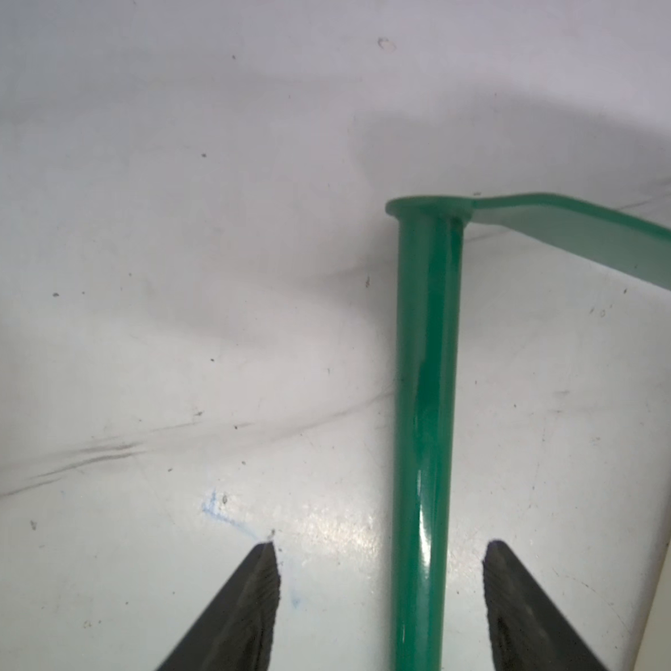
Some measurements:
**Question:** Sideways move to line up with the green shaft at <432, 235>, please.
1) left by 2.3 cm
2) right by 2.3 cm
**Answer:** 2

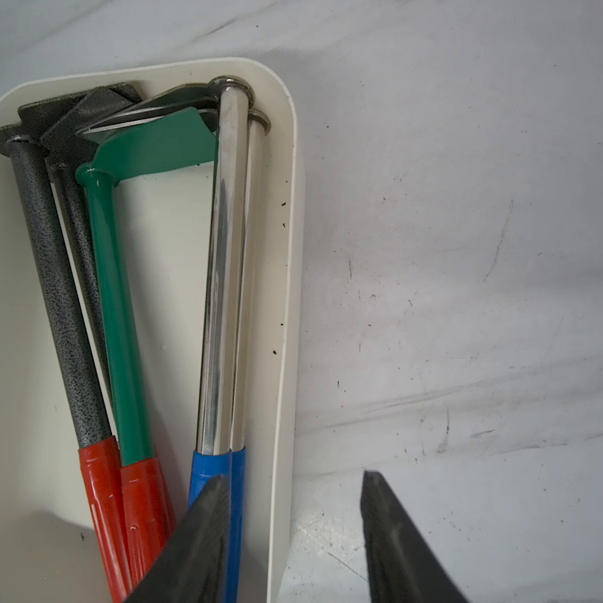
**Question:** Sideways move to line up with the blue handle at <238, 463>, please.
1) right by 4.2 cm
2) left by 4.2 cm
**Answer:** 2

